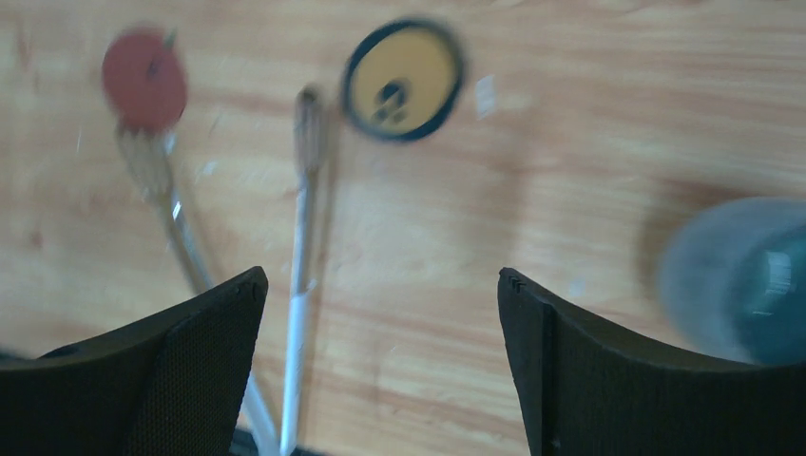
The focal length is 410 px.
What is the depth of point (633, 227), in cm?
26.4
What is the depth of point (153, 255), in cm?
34.8
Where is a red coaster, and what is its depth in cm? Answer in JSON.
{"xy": [143, 75], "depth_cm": 33.3}
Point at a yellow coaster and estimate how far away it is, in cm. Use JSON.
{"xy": [404, 76], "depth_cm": 28.6}
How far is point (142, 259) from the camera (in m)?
0.351
